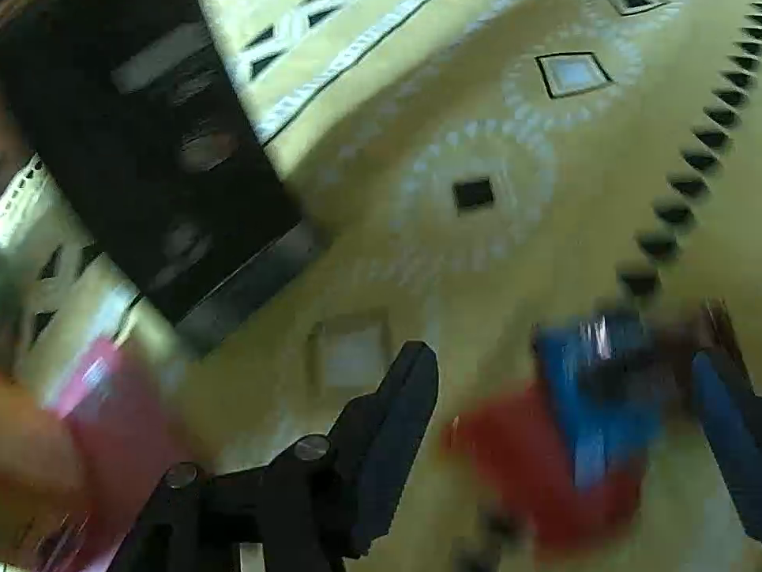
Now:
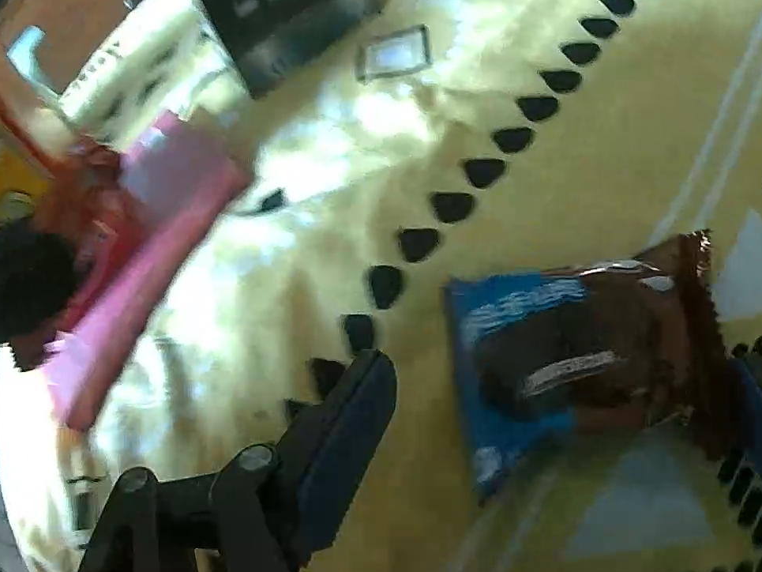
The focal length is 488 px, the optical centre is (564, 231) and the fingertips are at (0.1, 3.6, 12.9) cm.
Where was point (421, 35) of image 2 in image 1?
[380, 333]
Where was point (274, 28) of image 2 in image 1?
[205, 292]
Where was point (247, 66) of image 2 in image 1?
[182, 331]
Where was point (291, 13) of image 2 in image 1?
[224, 273]
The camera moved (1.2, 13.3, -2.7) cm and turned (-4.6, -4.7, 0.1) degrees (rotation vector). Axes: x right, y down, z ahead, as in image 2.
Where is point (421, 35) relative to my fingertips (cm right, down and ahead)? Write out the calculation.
In image 1: (380, 333)
Lens distortion: too large to triangulate
Depth by eye ≈ 23.3 cm
Right of the camera ≈ -7.5 cm
Down from the camera ≈ -10.2 cm
Offset = (right, down, depth) − fingertips = (-7.5, -10.2, 23.3) − (0.1, 3.6, 12.9) = (-7.6, -13.8, 10.4) cm
Would the fingertips close on that exact spot? no
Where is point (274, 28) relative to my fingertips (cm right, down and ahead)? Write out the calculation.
In image 1: (205, 292)
Lens distortion: too large to triangulate
Depth by eye ≈ 23.8 cm
Right of the camera ≈ -17.5 cm
Down from the camera ≈ -12.2 cm
Offset = (right, down, depth) − fingertips = (-17.5, -12.2, 23.8) − (0.1, 3.6, 12.9) = (-17.6, -15.8, 10.9) cm
Would the fingertips close on that exact spot? no
